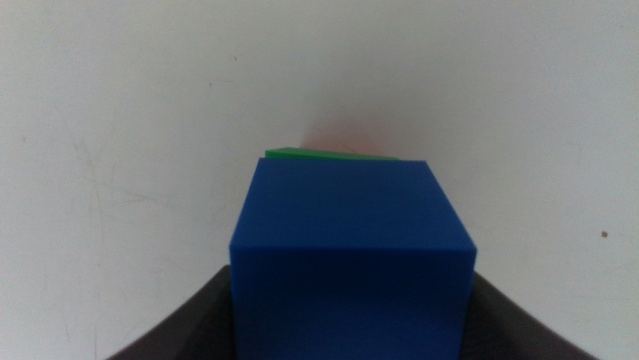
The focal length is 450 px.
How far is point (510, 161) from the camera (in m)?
0.242
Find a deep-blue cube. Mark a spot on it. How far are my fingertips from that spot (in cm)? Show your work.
Where the fingertips would meet: pixel (344, 299), depth ~ 11.9 cm
Deep-blue cube: pixel (353, 250), depth ~ 9.9 cm
Ahead = object depth - fingertip depth = 9.9 - 11.9 = -2.0 cm
Right of the fingertips ~ 0.1 cm
Down from the fingertips ~ -1.6 cm
Distance = sqrt(ahead**2 + right**2 + down**2) = sqrt((-2.0)**2 + 0.1**2 + (-1.6)**2) = 2.6 cm
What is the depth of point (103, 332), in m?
0.252
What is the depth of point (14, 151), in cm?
24.2
